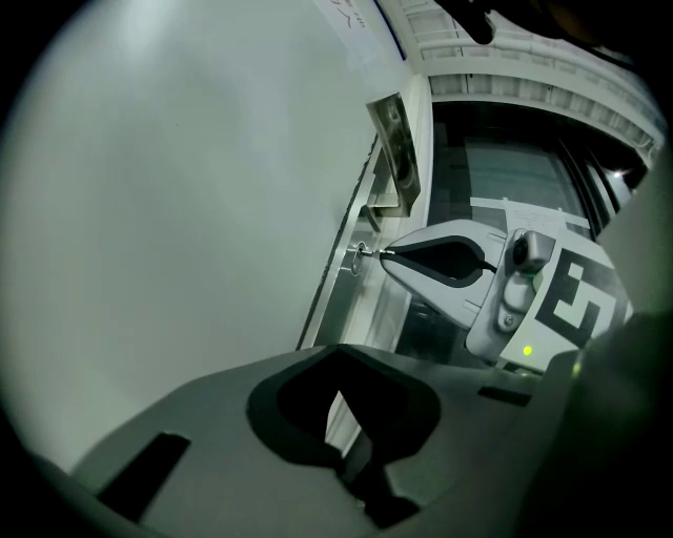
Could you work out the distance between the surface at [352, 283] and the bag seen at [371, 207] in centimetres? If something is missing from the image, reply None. None
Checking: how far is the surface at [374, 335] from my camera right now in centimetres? 21.5
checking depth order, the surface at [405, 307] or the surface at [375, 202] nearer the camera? surface at [375, 202]
